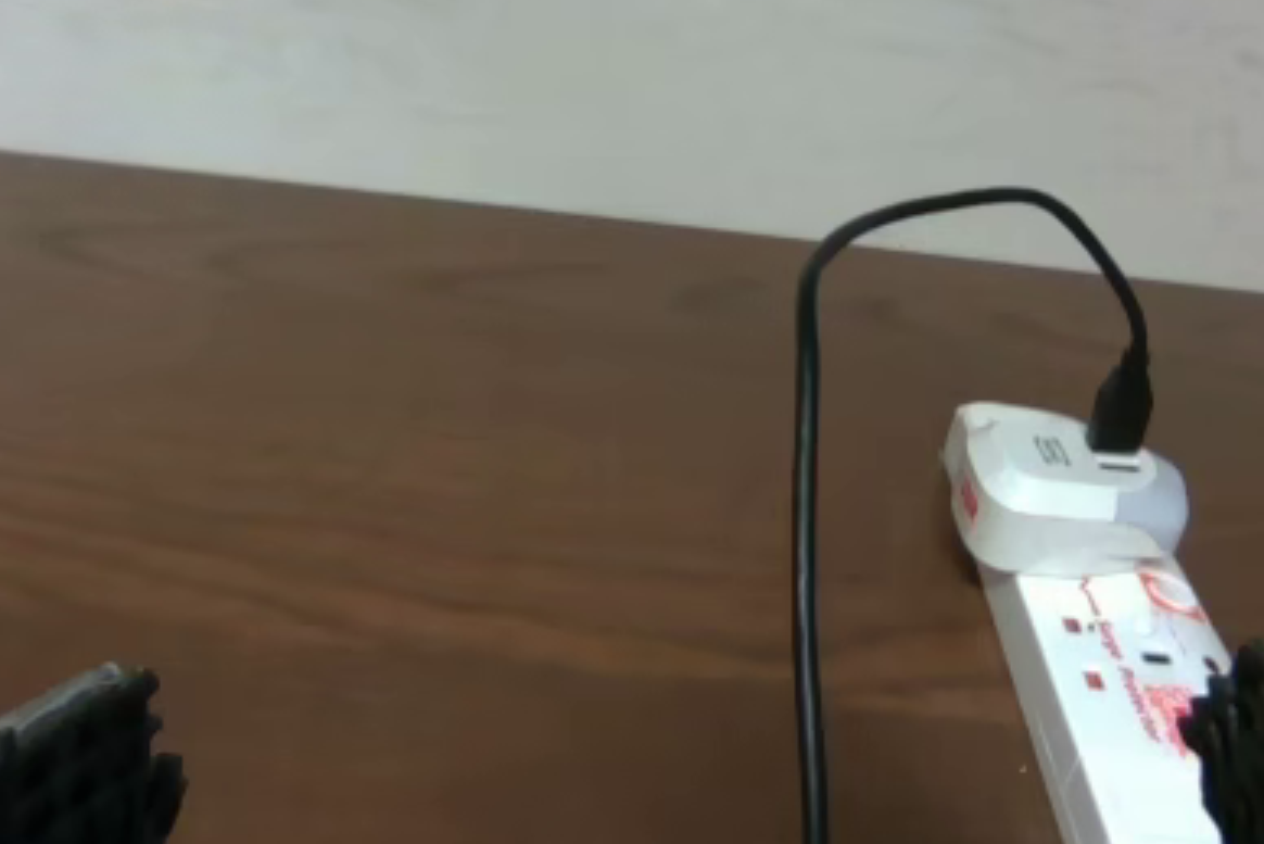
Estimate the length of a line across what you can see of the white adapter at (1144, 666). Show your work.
Actual size ≈ 6.7 cm
Opposite edges: (1022, 697), (1224, 646)
Size in the image = sqrt((1224 - 1022)^2 + (697 - 646)^2) = 208 px
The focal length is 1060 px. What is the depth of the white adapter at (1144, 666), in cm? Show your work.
Distance from the camera = focal length * actual size / size in the image = 1060 * 6.7 / 208 = 34.1 cm
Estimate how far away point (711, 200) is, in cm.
62.2
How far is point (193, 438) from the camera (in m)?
0.410
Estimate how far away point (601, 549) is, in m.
0.374
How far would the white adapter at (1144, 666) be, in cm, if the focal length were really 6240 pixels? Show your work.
Distance from the camera = focal length * actual size / size in the image = 6240 * 6.7 / 208 = 201.0 cm
